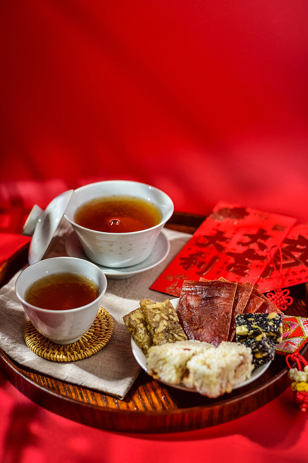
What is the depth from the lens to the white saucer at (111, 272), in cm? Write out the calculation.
Edge pixels: (66, 252), (169, 252)
Actual size across the line of sight ≈ 10.4 cm
Size in the image = 169 − 66 = 103 px
Focal length ≈ 870 px
Distance from the camera = focal length × actual size ÷ size in the image = 870 × 10.4 ÷ 103 = 87.8 cm
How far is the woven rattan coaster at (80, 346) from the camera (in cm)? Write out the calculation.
Edge pixels: (25, 342), (113, 326)
Actual size across the line of sight ≈ 8.1 cm
Size in the image = √((113 − 25)² + (342 − 326)²) = 89 px
Distance from the camera = focal length × actual size ÷ size in the image = 870 × 8.1 ÷ 89 = 79.2 cm
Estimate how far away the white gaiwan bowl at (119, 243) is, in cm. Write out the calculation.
Edge pixels: (64, 213), (172, 213)
Actual size across the line of sight ≈ 10.7 cm
Size in the image = 172 − 64 = 108 px
Distance from the camera = focal length × actual size ÷ size in the image = 870 × 10.7 ÷ 108 = 86.2 cm
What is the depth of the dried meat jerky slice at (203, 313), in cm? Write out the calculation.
Edge pixels: (216, 280), (216, 346)
Actual size across the line of sight ≈ 6.0 cm
Size in the image = 346 − 280 = 66 px
Distance from the camera = focal length × actual size ÷ size in the image = 870 × 6.0 ÷ 66 = 79.1 cm
